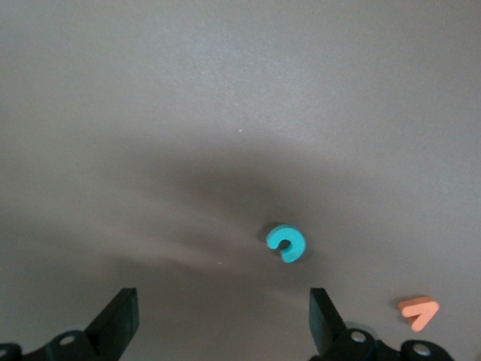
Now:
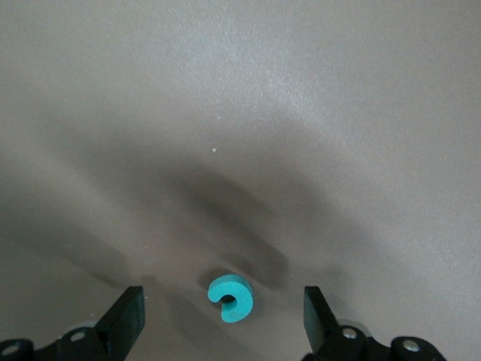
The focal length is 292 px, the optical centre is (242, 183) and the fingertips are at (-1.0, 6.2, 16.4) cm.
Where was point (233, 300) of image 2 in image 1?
[288, 244]
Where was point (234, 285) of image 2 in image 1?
[289, 231]
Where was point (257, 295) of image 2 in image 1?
[308, 238]
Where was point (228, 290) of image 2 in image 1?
[284, 236]
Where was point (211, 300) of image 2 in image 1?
[270, 247]
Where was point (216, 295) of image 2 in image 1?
[274, 242]
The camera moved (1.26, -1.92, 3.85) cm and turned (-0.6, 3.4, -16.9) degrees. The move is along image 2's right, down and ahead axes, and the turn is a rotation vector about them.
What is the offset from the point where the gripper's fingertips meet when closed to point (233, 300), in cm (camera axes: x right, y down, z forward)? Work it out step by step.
In image 1: (288, 244)
Lens distortion: small
Without the rotation = (288, 244) rotated by (0.6, -3.4, 16.9) degrees = (251, 249)
Disparity in y = 249 - 300 = -51 px
Pixels from centre = 249 - 183 = 66 px
Depth = (focal length * move down - pixels from centre * move ahead) / disparity = (292 * (-1.92) - 66 * 3.85) / (-51) = (-560.64 - 254.1) / (-51) = -814.74 / (-51) = 16.0 cm
Right of the camera = (x - centre x) * depth / focal length = (233 - 242) * 16.0 / 292 = -0.5 cm
Down from the camera = (y - centre y) * depth / focal length = (300 - 183) * 16.0 / 292 = 6.4 cm
Offset = (right, down, depth) - fingertips = (-0.5, 6.4, 16.0) - (-1.0, 6.2, 16.4) = (0.5, 0.2, -0.4) cm
Between the fingers? yes
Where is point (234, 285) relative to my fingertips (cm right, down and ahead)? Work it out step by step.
In image 1: (289, 231)
Lens distortion: small
Without the rotation = (289, 231) rotated by (0.6, -3.4, 16.9) degrees = (256, 237)
Disparity in y = 237 - 285 = -48 px
Pixels from centre = 237 - 183 = 54 px
Depth = (focal length * move down - pixels from centre * move ahead) / disparity = (292 * (-1.92) - 54 * 3.85) / (-48) = (-560.64 - 207.9) / (-48) = -768.54 / (-48) = 16.0 cm
Right of the camera = (x - centre x) * depth / focal length = (234 - 242) * 16.0 / 292 = -0.4 cm
Down from the camera = (y - centre y) * depth / focal length = (285 - 183) * 16.0 / 292 = 5.6 cm
Offset = (right, down, depth) - fingertips = (-0.4, 5.6, 16.0) - (-1.0, 6.2, 16.4) = (0.6, -0.6, -0.4) cm
Between the fingers? yes
